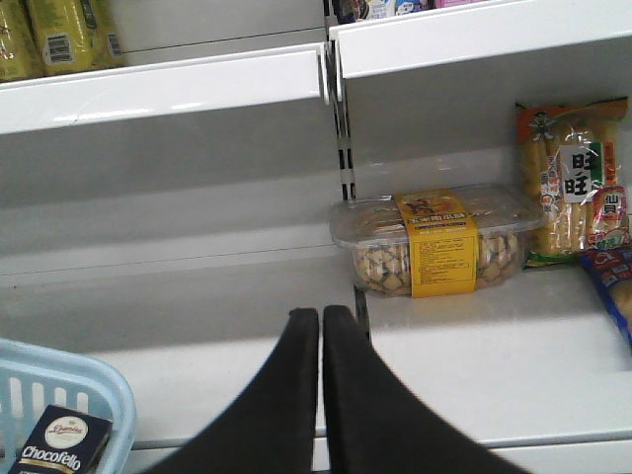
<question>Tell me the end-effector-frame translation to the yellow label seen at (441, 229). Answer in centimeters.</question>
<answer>right 13.8 centimeters / down 12.8 centimeters / forward 38.3 centimeters</answer>
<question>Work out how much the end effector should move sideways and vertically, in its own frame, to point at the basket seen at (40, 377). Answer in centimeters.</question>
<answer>left 20.8 centimeters / down 17.6 centimeters</answer>
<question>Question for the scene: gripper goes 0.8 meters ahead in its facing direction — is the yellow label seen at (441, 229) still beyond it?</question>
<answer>no</answer>
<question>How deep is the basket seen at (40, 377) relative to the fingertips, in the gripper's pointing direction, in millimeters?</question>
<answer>205 millimeters</answer>
